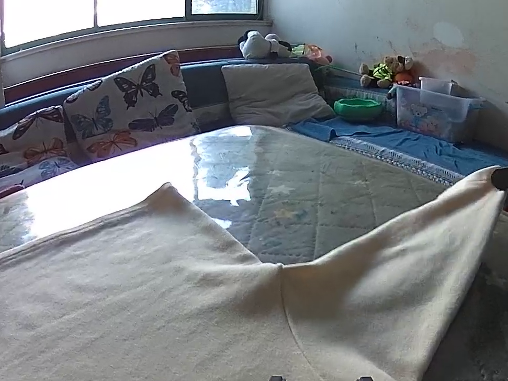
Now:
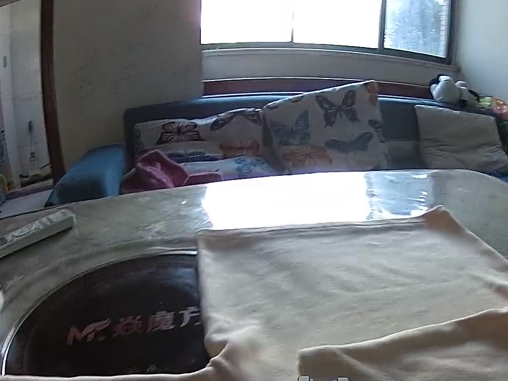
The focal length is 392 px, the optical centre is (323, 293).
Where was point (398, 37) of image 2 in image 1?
[207, 1]
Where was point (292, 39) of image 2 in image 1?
[95, 24]
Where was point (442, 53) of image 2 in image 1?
[254, 9]
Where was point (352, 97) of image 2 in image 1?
[152, 71]
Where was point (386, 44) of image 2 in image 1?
[194, 10]
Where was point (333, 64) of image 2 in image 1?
[140, 41]
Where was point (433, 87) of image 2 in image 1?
[241, 45]
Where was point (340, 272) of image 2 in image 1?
[29, 303]
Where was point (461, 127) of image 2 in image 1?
[272, 80]
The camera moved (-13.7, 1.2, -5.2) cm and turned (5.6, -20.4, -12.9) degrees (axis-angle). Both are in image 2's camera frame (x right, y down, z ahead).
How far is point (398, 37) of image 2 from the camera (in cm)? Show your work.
Same point in image 1: (207, 1)
Lens distortion: too large to triangulate
Depth ≈ 264.2 cm
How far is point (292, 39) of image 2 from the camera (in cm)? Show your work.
Same point in image 1: (95, 24)
Lens distortion: too large to triangulate
Depth ≈ 240.7 cm
